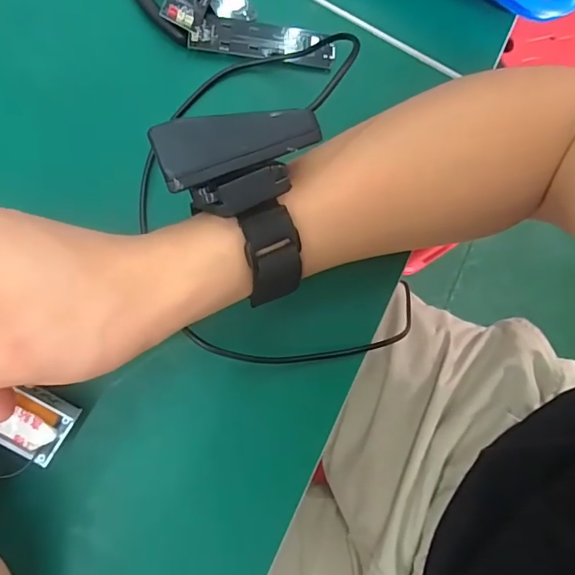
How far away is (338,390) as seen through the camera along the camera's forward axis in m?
0.29

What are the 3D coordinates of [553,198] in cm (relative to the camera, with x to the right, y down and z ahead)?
(13.7, -4.6, 25.6)

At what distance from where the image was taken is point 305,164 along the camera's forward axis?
9.18 inches

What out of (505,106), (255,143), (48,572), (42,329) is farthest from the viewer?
(48,572)

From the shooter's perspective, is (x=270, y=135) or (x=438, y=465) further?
(x=438, y=465)

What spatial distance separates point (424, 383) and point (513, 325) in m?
0.11

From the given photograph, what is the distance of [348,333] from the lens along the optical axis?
29.8 cm

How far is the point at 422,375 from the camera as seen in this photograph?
17.20 inches

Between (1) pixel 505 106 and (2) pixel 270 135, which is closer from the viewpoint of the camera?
(2) pixel 270 135

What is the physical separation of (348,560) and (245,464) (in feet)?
0.80

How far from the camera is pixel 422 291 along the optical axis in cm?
116.4

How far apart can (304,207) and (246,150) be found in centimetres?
4.6

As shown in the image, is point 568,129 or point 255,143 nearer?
point 255,143

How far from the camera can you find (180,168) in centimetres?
19.6

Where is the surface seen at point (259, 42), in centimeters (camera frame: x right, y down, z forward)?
(-1.7, -15.3, 29.7)

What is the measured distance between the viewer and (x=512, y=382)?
42.3cm

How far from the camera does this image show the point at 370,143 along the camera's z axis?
23.7 centimetres

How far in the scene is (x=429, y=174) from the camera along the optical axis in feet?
0.80

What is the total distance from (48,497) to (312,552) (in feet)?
0.93

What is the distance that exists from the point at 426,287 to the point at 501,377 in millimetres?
761

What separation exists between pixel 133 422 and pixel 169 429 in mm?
21

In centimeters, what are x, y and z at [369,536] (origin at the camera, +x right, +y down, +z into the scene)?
(7.0, 21.5, 43.9)

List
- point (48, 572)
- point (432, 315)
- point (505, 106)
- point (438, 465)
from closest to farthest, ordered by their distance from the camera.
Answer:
point (505, 106) < point (48, 572) < point (438, 465) < point (432, 315)
